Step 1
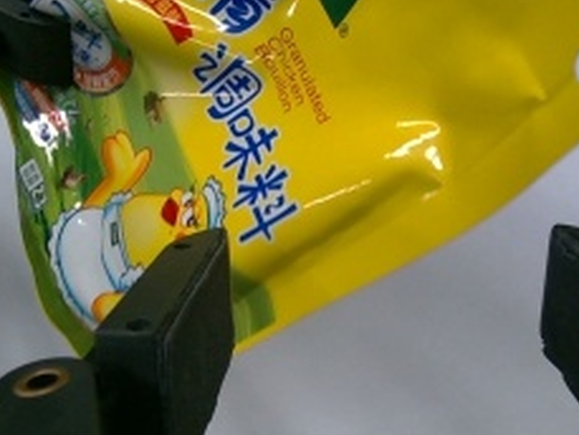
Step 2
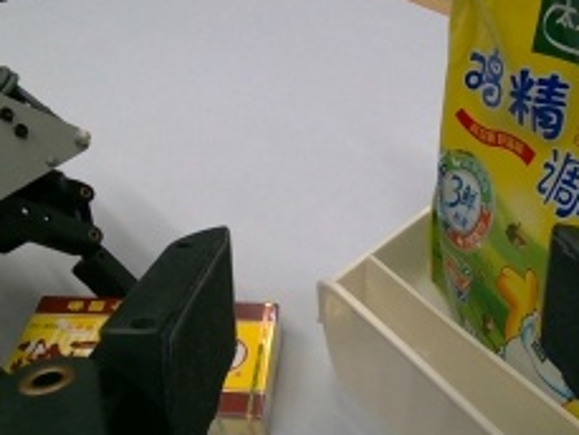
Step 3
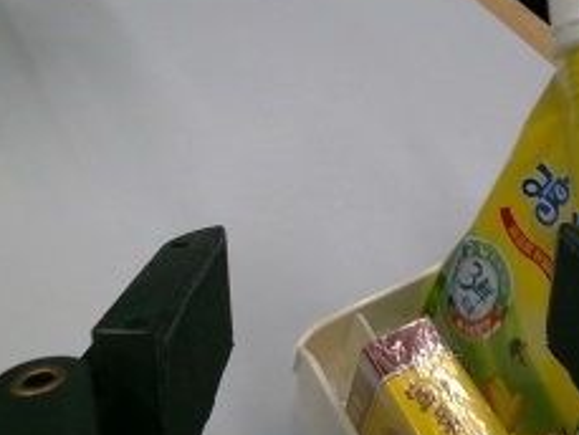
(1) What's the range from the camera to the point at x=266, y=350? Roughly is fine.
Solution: around 11 inches
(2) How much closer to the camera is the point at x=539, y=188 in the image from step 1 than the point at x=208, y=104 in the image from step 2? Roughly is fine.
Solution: 6 inches
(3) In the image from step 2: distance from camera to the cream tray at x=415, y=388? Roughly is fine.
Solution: around 7 inches
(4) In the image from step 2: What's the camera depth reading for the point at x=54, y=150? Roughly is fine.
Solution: around 9 inches
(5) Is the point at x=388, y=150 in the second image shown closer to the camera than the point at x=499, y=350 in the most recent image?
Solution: no
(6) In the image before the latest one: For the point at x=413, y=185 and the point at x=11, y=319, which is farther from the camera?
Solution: the point at x=413, y=185
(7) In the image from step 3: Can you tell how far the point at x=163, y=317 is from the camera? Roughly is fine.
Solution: around 3 inches
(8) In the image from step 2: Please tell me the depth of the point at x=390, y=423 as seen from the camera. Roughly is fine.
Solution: around 9 inches
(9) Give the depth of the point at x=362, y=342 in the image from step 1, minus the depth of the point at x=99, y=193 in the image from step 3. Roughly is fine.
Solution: -3 inches
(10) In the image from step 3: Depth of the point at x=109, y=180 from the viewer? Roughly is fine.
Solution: around 14 inches
